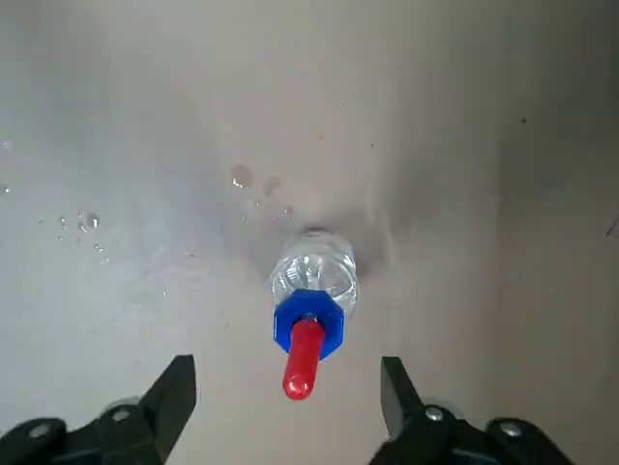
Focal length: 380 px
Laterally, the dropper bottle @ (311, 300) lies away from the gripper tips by 0.9 cm right.
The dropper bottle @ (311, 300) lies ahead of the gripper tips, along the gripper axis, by 2.9 cm.
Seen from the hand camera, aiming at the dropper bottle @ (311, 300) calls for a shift up.
